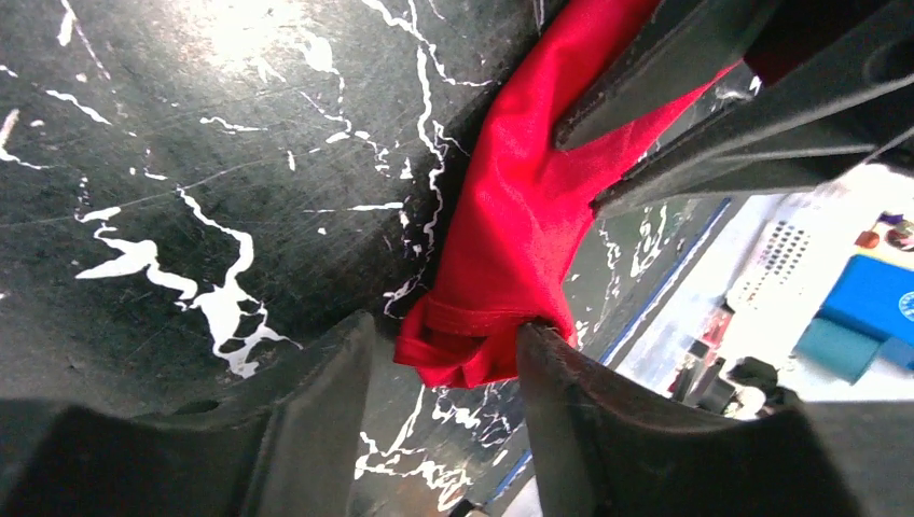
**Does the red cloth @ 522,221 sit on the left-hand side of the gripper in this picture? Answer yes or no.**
no

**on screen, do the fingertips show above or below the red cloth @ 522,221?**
below

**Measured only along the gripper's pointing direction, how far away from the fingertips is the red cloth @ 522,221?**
0.7in

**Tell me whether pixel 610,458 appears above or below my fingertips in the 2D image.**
below

